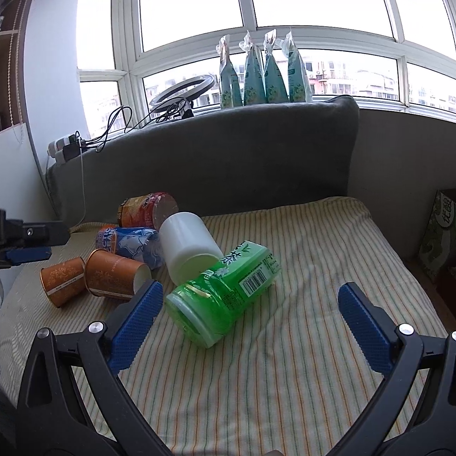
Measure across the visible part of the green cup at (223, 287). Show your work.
Physical size ≈ 5.4 cm
Edges: (206, 269), (244, 311)
Apparent size = √((244 - 206)² + (311 - 269)²) = 57 px
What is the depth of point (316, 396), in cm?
13.0
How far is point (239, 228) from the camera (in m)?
0.357
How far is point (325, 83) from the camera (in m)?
0.938
